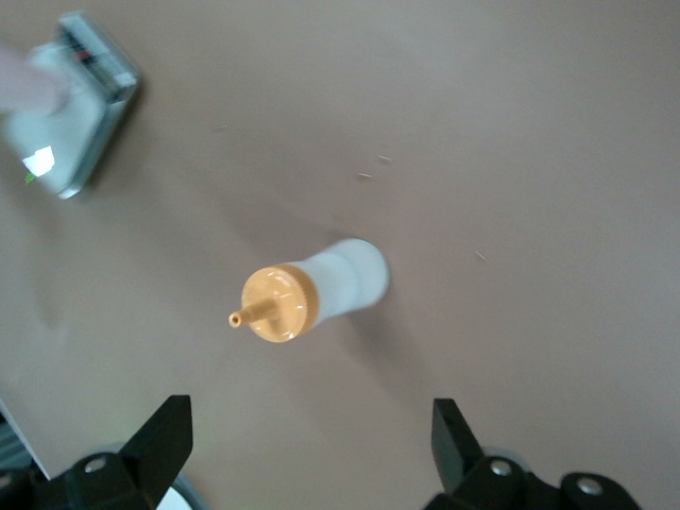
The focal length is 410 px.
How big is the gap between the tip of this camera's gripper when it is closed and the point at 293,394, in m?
0.326

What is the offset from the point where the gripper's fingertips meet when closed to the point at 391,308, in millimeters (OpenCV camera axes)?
(60, -8, 249)

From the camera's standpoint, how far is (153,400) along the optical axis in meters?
0.567

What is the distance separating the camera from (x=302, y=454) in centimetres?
47.4

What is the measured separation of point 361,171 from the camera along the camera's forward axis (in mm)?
411

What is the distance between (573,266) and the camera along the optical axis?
0.343 metres

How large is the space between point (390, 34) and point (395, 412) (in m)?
0.372

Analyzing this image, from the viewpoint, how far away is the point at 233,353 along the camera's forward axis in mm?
501

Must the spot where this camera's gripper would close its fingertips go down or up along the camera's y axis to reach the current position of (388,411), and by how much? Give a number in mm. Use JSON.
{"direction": "down", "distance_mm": 101}

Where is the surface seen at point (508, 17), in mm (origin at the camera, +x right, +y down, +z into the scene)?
(140, -202, 345)

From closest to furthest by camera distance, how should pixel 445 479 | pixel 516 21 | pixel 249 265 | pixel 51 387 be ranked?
pixel 445 479 → pixel 516 21 → pixel 249 265 → pixel 51 387

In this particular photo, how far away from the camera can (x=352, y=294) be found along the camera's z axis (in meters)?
0.335

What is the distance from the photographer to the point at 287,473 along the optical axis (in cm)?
48.6

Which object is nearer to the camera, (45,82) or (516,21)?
(516,21)

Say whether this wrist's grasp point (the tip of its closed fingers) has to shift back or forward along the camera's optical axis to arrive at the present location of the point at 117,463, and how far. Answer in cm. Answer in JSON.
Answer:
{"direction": "back", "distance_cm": 5.7}

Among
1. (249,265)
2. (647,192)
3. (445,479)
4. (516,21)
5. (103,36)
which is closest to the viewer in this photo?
(445,479)

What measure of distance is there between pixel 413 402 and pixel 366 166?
0.241 m

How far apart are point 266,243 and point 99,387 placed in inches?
14.92

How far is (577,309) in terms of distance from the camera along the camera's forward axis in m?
0.345

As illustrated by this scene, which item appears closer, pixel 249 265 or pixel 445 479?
pixel 445 479

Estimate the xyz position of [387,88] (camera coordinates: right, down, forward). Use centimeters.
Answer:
(4.3, -16.1, 39.2)

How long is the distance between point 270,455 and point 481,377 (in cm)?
27.4

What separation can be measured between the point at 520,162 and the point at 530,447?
0.257 m

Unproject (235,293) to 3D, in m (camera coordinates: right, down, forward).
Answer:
(-0.128, 0.044, 0.490)

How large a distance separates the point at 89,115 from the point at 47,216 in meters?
0.210

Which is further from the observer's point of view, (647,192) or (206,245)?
(206,245)

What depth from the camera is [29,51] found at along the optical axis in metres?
0.598
